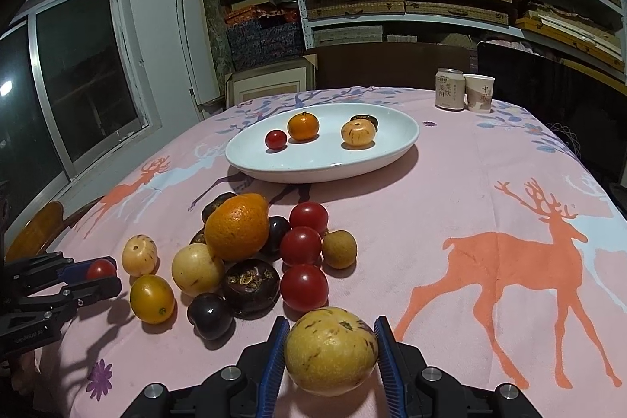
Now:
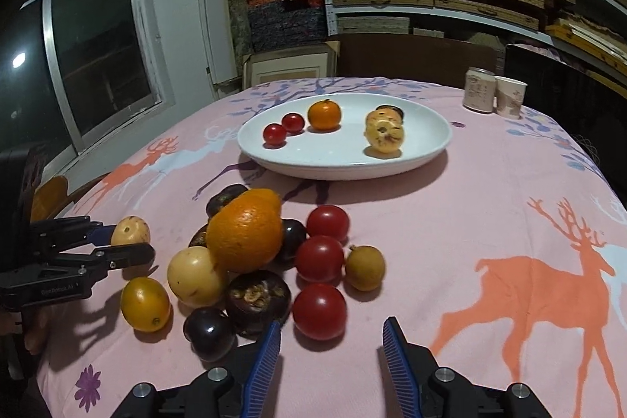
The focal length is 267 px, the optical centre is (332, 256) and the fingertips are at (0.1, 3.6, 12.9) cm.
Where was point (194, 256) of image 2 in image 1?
[195, 250]
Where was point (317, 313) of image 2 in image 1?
[302, 288]
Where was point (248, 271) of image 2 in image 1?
[241, 260]
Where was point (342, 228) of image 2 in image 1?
[320, 220]
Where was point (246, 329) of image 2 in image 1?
[242, 309]
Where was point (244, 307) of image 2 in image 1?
[239, 289]
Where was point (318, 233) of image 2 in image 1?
[300, 224]
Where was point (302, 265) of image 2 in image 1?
[286, 251]
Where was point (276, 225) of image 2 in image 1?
[263, 219]
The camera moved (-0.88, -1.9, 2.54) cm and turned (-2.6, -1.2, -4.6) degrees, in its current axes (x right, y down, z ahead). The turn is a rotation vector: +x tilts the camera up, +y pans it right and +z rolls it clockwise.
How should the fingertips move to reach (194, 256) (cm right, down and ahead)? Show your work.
Match in image 1: (195, 250)
Lens distortion: significant, but it mostly cancels in the depth
Corrected for the turn = (195, 250) rotated by (2.6, 1.2, 4.6) degrees = (203, 227)
Disparity in y = 227 - 256 = -29 px
Pixels from centre = 227 - 256 = -29 px
Depth = (focal length * move down - pixels from centre * move ahead) / disparity = (267 * (-1.9) - (-29) * 2.54) / (-29) = (-507.3 - (-73.66)) / (-29) = -433.64 / (-29) = 15.0 cm
Right of the camera ~ -8.6 cm
Down from the camera ~ -0.1 cm
From the fingertips = (right, down, depth) - fingertips = (-8.6, -0.1, 15.0) - (0.1, 3.6, 12.9) = (-8.7, -3.7, 2.1) cm
If I closed now, would that point be between the fingertips? no
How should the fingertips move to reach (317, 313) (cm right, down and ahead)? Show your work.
Match in image 1: (302, 288)
Lens distortion: small
Corrected for the turn = (302, 288) rotated by (2.6, 1.2, 4.6) degrees = (306, 273)
Disparity in y = 273 - 313 = -40 px
Pixels from centre = 273 - 256 = 17 px
Depth = (focal length * move down - pixels from centre * move ahead) / disparity = (267 * (-1.9) - 17 * 2.54) / (-40) = (-507.3 - 43.18) / (-40) = -550.48 / (-40) = 13.8 cm
Right of the camera = (x - centre x) * depth / focal length = (317 - 332) * 13.8 / 267 = -0.8 cm
Down from the camera = (y - centre y) * depth / focal length = (313 - 256) * 13.8 / 267 = 2.9 cm
From the fingertips = (right, down, depth) - fingertips = (-0.8, 2.9, 13.8) - (0.1, 3.6, 12.9) = (-0.9, -0.7, 0.9) cm
If I closed now, would that point be between the fingertips? maybe
